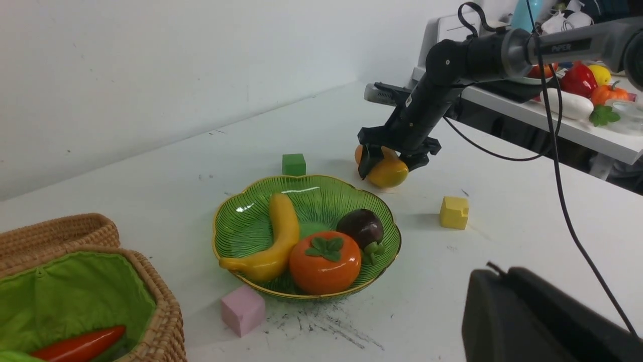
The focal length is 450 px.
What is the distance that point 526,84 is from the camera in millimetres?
1114

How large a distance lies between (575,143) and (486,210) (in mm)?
427

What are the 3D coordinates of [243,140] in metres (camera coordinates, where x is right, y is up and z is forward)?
(-0.153, 0.086, 0.853)

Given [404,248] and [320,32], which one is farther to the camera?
[320,32]

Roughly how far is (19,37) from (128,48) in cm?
14.6

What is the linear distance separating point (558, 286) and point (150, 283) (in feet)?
1.580

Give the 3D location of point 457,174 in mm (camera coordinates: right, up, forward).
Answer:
(231, 20, 790)

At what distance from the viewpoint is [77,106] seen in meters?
0.701

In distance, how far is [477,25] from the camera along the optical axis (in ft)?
4.370

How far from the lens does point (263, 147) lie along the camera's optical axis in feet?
2.742

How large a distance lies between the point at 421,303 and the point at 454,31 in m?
0.959

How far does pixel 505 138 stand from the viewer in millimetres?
1151

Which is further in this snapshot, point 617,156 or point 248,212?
point 617,156

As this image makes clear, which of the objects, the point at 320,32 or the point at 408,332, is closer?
the point at 408,332

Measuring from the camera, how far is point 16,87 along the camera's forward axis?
0.632 m

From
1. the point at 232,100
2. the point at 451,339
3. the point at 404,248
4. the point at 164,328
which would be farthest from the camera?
the point at 232,100

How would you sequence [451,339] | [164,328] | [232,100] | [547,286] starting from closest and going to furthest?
[547,286] → [164,328] → [451,339] → [232,100]

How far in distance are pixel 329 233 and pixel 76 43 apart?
461mm

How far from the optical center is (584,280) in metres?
0.586

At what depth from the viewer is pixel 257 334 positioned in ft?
1.628

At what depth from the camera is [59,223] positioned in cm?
56.6

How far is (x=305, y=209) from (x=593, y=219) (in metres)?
0.442

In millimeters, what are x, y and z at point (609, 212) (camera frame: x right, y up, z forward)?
(446, -42, 717)
